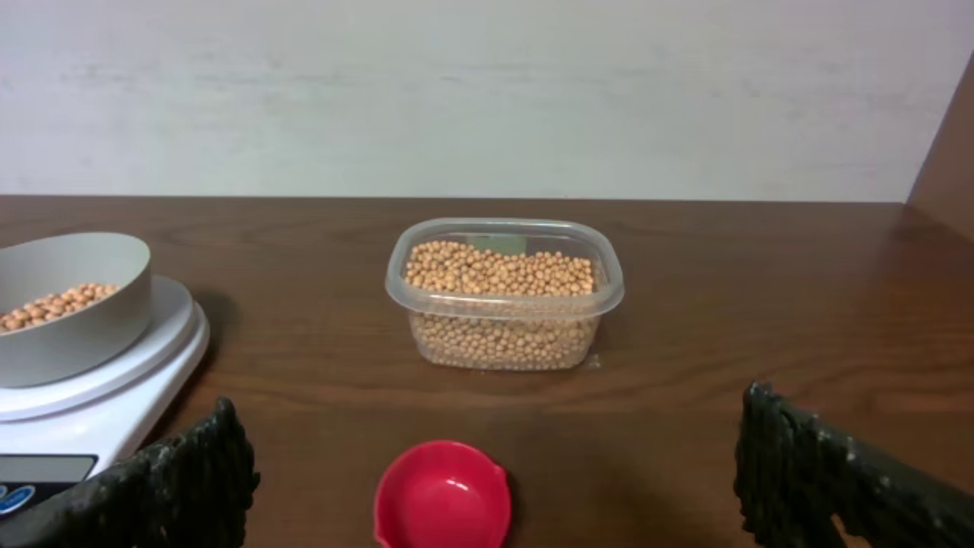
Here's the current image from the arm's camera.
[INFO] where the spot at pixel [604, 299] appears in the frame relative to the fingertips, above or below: above
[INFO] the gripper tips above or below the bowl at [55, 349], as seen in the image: below
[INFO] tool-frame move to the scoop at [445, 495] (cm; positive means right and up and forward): (-2.0, -14.0, 11.2)
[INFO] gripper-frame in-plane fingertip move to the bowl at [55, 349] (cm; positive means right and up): (-23.5, -7.9)
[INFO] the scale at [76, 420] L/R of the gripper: left
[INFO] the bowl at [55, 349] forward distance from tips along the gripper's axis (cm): 15.2
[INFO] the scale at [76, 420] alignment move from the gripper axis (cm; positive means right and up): (-23.5, -12.5)
